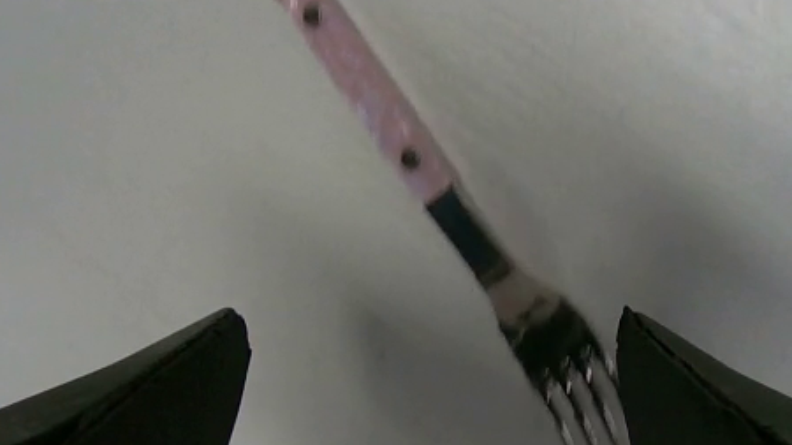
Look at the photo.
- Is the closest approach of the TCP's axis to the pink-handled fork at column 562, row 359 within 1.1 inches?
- no
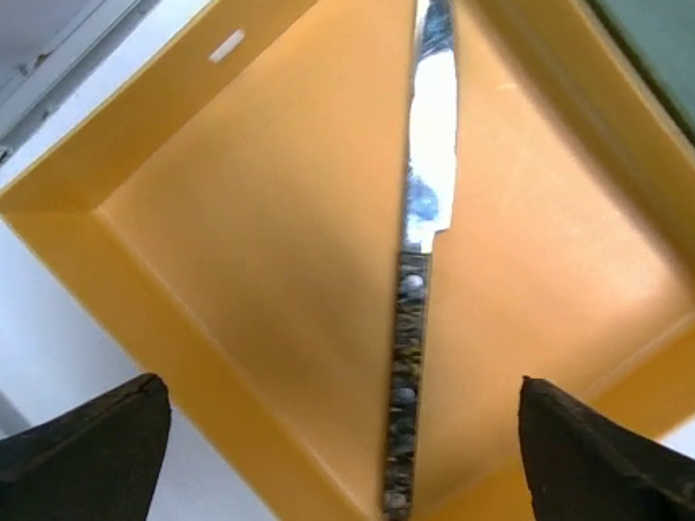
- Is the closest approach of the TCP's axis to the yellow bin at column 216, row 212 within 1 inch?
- no
